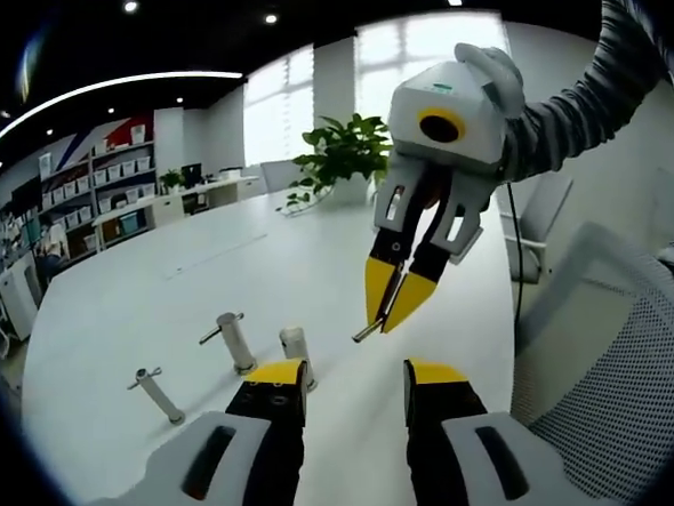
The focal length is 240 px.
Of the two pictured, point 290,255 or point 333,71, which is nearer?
point 290,255

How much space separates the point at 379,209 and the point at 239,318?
155 mm

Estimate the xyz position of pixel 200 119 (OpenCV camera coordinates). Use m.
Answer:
(-3.265, -3.143, 4.408)

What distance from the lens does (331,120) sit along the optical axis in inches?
32.51

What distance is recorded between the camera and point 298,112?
10.205 ft

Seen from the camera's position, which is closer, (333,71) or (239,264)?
(239,264)

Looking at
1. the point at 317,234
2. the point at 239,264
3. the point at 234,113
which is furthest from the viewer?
the point at 234,113

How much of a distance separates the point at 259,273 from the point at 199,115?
19.696ft

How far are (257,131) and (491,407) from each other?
451.7cm

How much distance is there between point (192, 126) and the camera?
4272 mm

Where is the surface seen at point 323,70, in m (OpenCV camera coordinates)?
(-0.206, -2.398, 2.510)

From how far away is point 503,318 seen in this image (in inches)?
10.10

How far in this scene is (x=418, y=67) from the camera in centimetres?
195.5

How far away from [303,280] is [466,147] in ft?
1.054

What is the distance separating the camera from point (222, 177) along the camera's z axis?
3424 millimetres

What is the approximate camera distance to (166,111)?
11.817 ft

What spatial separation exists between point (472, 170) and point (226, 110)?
5.502 m

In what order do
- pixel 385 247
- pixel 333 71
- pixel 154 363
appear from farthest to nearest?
1. pixel 333 71
2. pixel 154 363
3. pixel 385 247

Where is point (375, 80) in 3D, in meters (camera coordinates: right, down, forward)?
(0.420, -2.026, 2.286)

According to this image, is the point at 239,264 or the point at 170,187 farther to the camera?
the point at 170,187

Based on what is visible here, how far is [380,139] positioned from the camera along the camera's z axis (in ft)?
2.661

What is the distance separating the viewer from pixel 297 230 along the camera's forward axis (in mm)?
653

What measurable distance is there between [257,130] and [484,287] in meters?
4.365
